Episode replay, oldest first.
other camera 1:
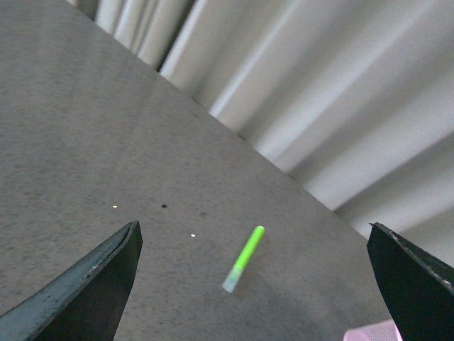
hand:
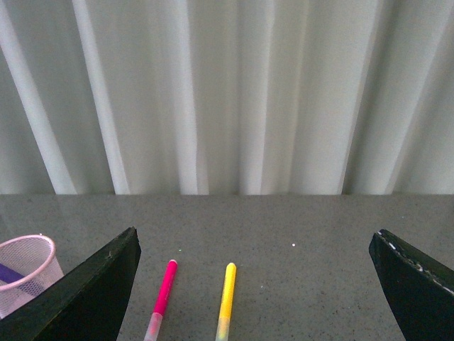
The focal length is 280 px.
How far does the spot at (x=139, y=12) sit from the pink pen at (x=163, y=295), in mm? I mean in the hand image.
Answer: 463
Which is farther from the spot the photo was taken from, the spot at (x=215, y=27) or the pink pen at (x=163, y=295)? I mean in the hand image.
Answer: spot at (x=215, y=27)
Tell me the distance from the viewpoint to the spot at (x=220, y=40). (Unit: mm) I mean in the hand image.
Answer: 508
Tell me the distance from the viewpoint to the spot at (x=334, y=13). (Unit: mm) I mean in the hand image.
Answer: 468
